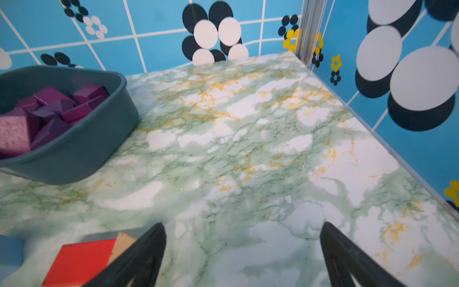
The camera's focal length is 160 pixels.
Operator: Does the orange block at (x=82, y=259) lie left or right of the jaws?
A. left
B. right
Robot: A
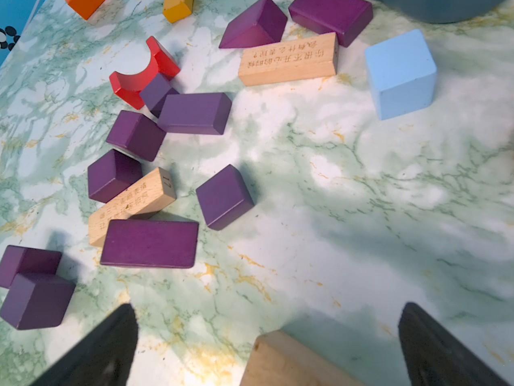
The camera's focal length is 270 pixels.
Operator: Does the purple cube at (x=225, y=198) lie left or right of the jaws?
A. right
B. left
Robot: B
